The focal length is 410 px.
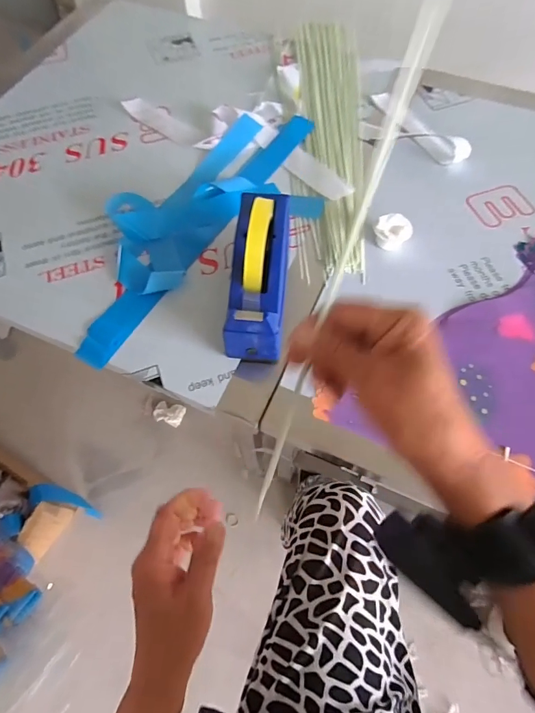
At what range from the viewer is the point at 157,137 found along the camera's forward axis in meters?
0.729

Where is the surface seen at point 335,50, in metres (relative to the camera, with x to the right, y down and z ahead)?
(0.136, -0.606, 0.814)

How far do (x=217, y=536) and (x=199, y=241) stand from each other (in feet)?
1.445

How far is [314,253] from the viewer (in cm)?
61.1

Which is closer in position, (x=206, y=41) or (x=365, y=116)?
(x=365, y=116)

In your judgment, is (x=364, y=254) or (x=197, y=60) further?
(x=197, y=60)

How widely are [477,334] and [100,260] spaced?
21.60 inches

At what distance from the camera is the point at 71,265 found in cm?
61.0

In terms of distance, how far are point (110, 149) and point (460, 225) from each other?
1.979 ft

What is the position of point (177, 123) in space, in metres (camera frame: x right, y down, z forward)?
(-0.161, -0.417, 0.735)

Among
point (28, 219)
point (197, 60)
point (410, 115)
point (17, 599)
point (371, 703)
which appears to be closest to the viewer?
point (371, 703)

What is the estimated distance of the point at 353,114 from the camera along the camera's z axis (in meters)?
0.745

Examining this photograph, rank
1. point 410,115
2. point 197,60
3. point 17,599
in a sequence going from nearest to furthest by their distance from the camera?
1. point 17,599
2. point 410,115
3. point 197,60

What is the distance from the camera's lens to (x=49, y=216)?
2.129ft

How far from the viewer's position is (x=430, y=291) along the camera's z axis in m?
0.577

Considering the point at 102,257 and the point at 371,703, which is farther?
the point at 102,257

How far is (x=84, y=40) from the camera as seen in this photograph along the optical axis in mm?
851

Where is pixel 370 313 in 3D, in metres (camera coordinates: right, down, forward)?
(0.060, -0.025, 0.239)

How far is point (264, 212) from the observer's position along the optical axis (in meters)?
0.476

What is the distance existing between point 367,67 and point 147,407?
854 mm

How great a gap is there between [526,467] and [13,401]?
1129 millimetres

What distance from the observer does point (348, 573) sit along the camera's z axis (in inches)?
15.43

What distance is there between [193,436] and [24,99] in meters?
0.751
